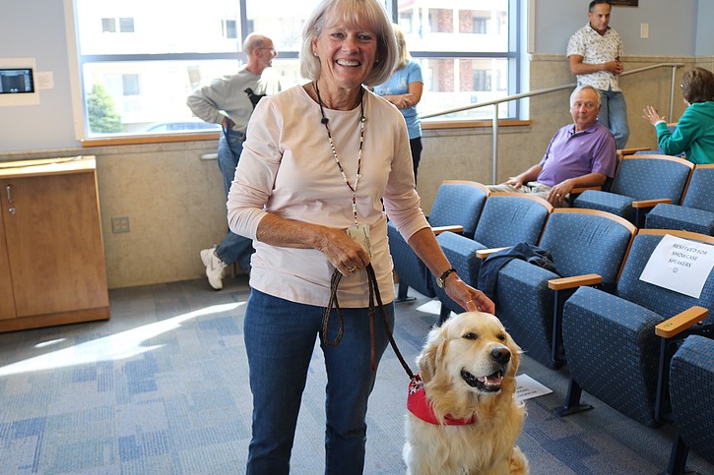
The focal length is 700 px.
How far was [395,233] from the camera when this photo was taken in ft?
13.8

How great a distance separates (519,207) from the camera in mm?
3661

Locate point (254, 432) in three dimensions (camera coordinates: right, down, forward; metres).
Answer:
(-0.26, 0.49, 1.75)

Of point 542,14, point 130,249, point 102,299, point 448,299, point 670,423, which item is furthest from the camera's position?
point 542,14

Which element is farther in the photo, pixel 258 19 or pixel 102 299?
pixel 258 19

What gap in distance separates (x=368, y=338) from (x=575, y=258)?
1.79 metres

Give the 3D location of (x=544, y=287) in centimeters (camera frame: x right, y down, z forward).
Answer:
(77, 21, 286)

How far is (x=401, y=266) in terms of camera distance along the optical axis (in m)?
4.20

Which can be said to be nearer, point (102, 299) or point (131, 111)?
point (102, 299)

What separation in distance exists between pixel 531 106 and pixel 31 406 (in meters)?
4.76

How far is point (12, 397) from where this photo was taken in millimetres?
3230

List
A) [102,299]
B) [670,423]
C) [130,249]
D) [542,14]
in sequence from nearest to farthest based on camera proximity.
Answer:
[670,423] < [102,299] < [130,249] < [542,14]

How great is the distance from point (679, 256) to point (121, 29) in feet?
13.6

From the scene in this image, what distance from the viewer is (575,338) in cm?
265

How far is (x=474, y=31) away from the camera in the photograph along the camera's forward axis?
6.15 m

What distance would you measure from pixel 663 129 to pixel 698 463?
2.86m

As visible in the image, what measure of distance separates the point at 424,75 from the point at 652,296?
3698 mm

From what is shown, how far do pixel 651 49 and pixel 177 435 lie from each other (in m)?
5.78

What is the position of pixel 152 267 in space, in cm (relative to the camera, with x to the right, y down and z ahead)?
(-155, 22, 525)

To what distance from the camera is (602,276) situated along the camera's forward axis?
2968mm

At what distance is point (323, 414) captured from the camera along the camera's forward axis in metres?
2.98

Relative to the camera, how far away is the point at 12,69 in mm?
4720

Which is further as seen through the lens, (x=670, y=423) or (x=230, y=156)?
(x=230, y=156)
